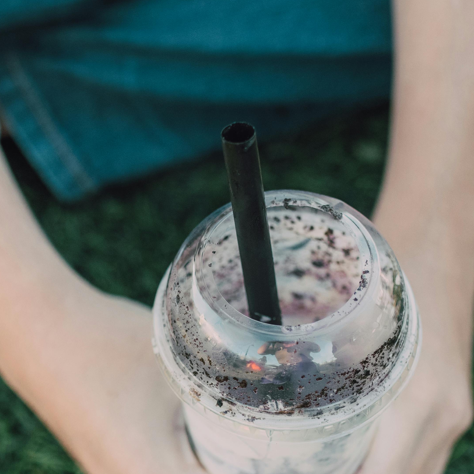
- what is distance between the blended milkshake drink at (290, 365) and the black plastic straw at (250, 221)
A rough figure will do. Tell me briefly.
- About 50 mm apart.
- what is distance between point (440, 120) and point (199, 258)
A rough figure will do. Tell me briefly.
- About 155 mm apart.
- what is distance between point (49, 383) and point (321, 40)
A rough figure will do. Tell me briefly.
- About 239 mm apart.
